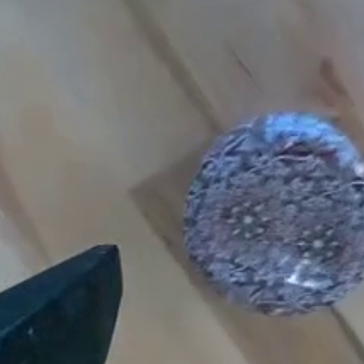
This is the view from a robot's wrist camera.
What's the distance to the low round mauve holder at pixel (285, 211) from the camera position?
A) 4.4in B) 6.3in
B

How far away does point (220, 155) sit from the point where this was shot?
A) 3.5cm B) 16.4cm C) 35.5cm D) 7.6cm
B

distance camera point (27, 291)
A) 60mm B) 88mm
B

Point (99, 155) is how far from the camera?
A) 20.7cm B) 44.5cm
A

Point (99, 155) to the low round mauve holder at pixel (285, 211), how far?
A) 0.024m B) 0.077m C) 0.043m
B

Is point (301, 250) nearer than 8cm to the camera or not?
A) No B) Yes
A

